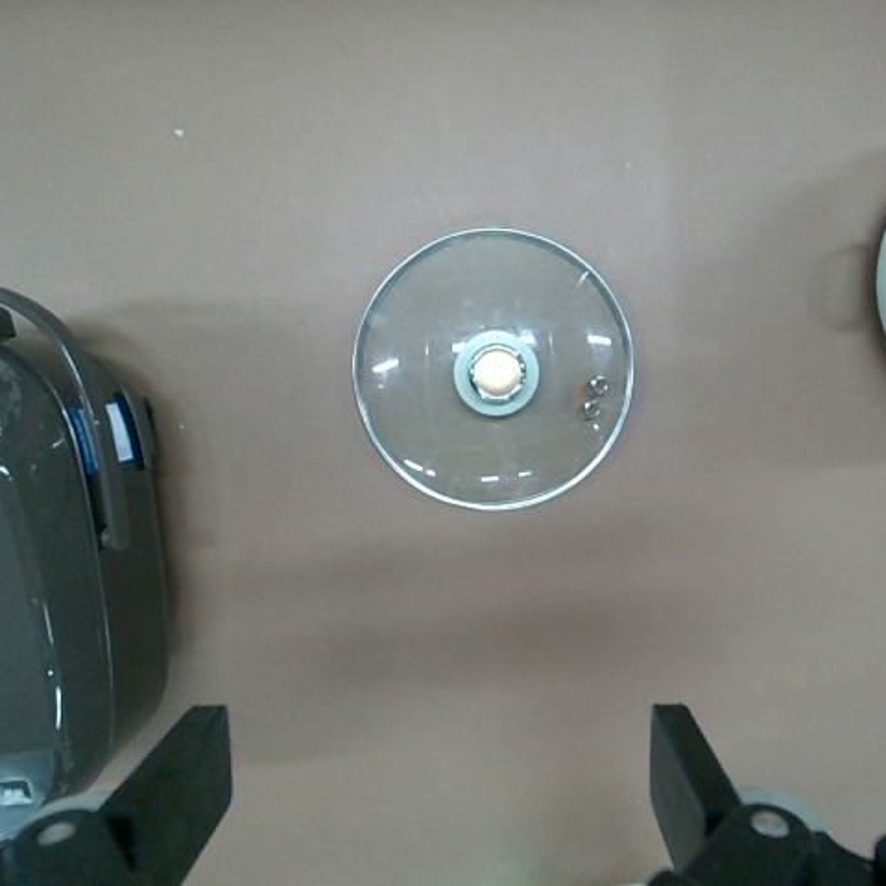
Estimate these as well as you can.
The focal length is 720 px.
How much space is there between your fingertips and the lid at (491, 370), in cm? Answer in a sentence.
The lid at (491, 370) lies roughly 42.7 centimeters from the fingertips.

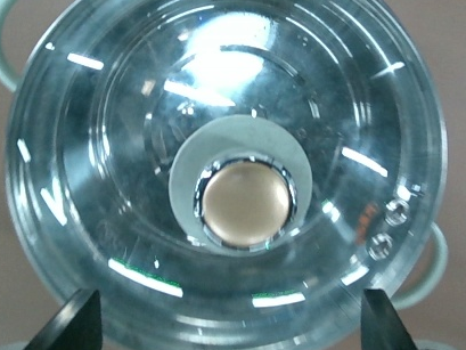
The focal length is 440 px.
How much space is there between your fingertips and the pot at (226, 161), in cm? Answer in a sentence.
The pot at (226, 161) lies roughly 5.7 centimeters from the fingertips.

